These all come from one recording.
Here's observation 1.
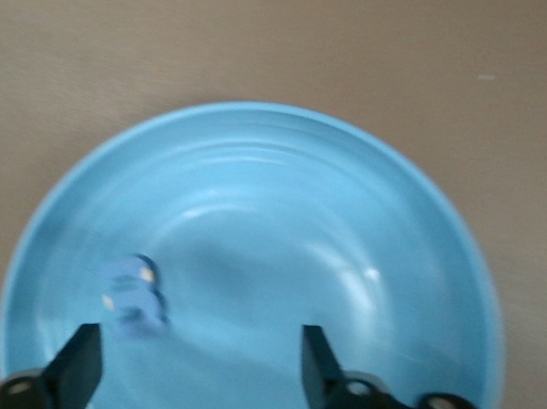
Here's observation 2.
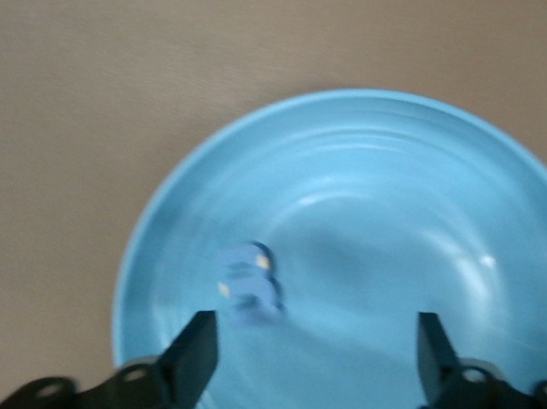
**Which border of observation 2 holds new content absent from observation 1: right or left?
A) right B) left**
B

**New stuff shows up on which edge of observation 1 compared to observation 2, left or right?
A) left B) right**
B

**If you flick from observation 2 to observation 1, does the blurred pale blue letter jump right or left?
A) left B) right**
A

